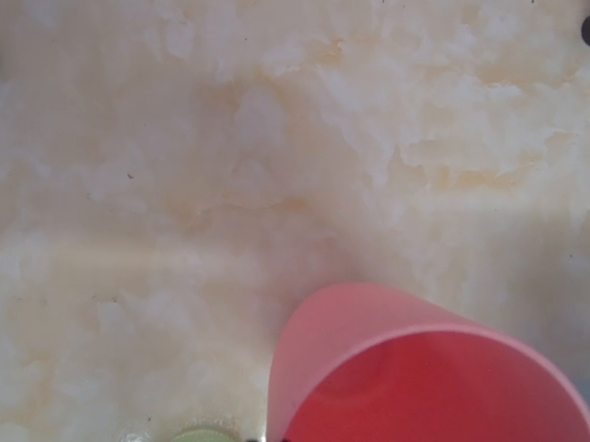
(1) If I'm looking through this camera, how far away is point (72,384)?
A: 29.1 centimetres
B: 17.8 centimetres
Solution: B
(2) Let me know whether point (562,39) is farther from the camera than 47 centimetres.
A: Yes
B: No
Solution: B
(3) Checking: how far is point (93,428) from my camera right now?
A: 25.6 centimetres
B: 17.9 centimetres
Solution: B
(4) Report the depth value at point (205,55).
A: 33.2 centimetres
B: 6.1 centimetres
C: 10.8 centimetres
D: 18.9 centimetres
Solution: D
(5) Determine whether point (215,343) is located at a distance greater than 30 centimetres from the camera.
A: No
B: Yes
Solution: A
(6) depth of point (263,358)
A: 19.3 centimetres
B: 36.1 centimetres
Solution: A
(7) What depth does the camera see point (133,186) at?
A: 38.3 centimetres
B: 8.8 centimetres
C: 80.2 centimetres
D: 18.3 centimetres
Solution: D
